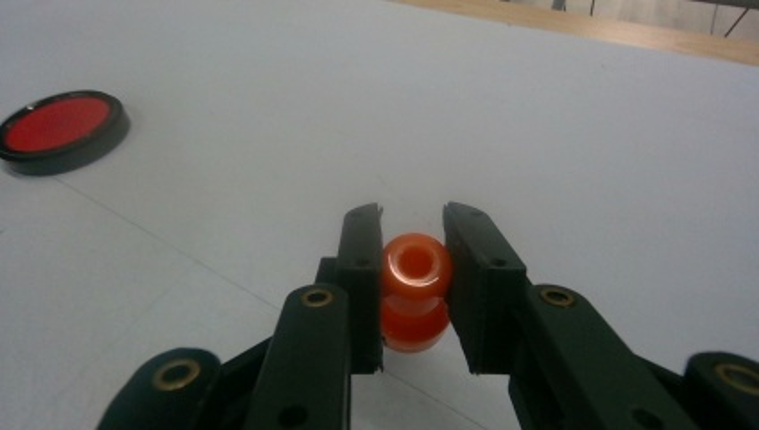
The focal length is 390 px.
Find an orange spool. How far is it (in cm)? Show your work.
Pixel: (417, 266)
Endpoints: (417, 233), (417, 350)
Size in pixels = 350 - 233 = 117 px
Physical size ≈ 2.9 cm
Distance from the camera = focal length * physical size / size in pixels = 390 * 2.9 / 117 = 9.7 cm
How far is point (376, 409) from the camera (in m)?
0.133
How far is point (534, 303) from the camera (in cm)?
6.9
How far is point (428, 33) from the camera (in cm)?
31.6
